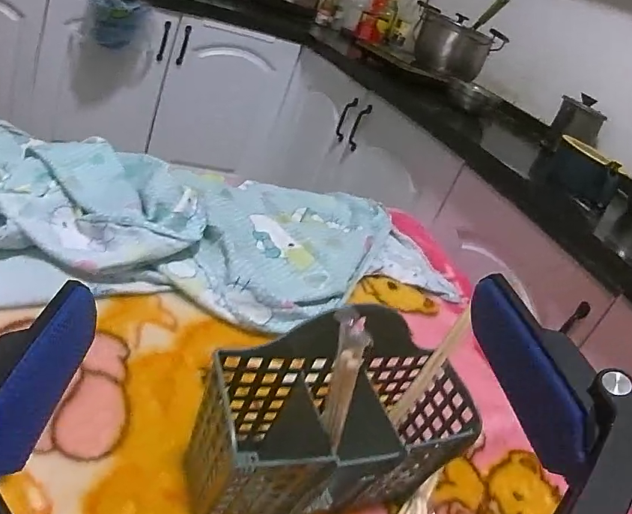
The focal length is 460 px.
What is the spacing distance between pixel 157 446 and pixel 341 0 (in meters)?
1.87

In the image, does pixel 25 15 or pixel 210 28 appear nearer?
pixel 25 15

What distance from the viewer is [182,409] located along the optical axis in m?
0.35

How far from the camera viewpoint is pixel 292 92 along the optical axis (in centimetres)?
144.6

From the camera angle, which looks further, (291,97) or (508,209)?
(291,97)

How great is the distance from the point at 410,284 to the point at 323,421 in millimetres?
405

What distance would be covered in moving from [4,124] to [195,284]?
0.40 m

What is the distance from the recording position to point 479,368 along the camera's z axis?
0.54m

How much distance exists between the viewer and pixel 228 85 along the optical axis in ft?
4.52

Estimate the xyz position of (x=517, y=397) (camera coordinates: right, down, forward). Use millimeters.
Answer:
(43, 32, 89)

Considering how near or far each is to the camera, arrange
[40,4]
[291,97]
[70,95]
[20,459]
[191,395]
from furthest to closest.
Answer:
[291,97]
[70,95]
[40,4]
[191,395]
[20,459]

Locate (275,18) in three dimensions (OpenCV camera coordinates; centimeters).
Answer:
(-13.2, -80.5, 141.6)

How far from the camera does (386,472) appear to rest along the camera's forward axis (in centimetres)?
28.5

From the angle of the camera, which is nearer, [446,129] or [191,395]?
[191,395]

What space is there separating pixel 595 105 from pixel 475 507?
1.13 metres

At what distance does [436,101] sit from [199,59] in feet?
2.46

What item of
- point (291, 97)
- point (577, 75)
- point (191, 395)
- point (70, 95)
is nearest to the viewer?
point (191, 395)

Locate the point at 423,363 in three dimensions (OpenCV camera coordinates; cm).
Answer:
(8.3, 8.4, 34.5)

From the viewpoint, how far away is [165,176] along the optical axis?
508 millimetres

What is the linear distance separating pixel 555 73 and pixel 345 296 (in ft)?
3.58

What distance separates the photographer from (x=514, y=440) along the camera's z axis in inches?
17.64

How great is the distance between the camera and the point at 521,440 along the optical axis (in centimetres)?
45.1

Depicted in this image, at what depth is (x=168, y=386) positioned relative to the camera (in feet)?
1.20
